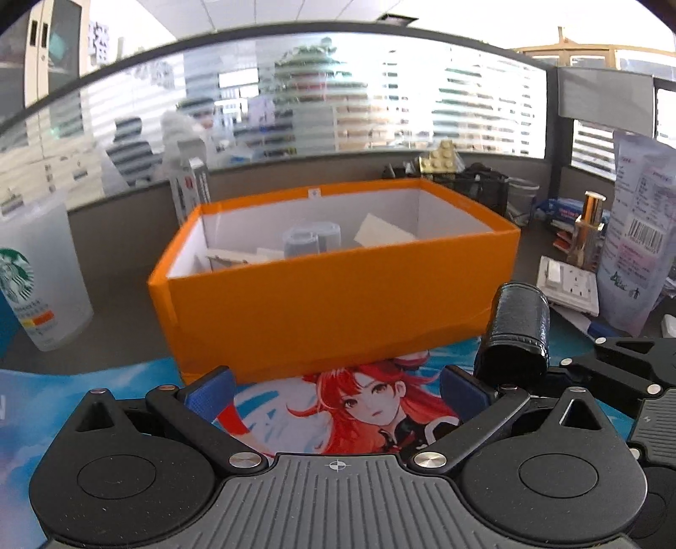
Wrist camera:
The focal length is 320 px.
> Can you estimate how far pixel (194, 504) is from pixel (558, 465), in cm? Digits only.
7.2
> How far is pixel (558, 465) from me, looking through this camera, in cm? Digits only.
4.6
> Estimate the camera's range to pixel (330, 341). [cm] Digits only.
22.4
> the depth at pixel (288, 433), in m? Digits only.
0.198
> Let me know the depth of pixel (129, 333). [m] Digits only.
0.300
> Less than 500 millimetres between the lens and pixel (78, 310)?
yes
